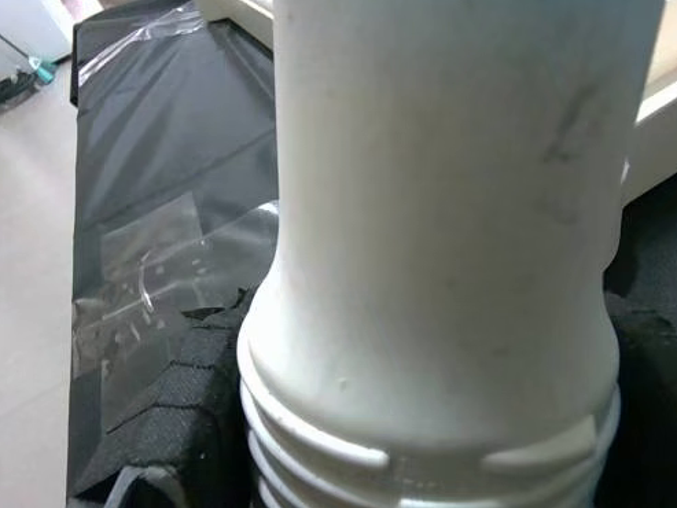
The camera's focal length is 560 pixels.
Q1. What's the distance to the spot at pixel (206,332) from the camera position? A rough figure will do.
A1. 8 cm

Q2. In terms of depth, which comes first from the camera: the spot at pixel (180,420) or the spot at pixel (168,258)?
A2. The spot at pixel (180,420)

Q3. Estimate the distance that separates the spot at pixel (168,258) and the spot at pixel (223,158). A rough figure will do.
A3. 9 cm

Q4. Give me the depth of the spot at pixel (223,33). A rough figure will do.
A4. 52 cm

Q5. in the picture how much farther away the spot at pixel (223,158) is than the spot at pixel (670,339)
A rough figure will do.
A5. 27 cm

Q6. Give an estimate of the distance between the spot at pixel (206,332) and the spot at pixel (223,33). A rough figure will do.
A6. 50 cm

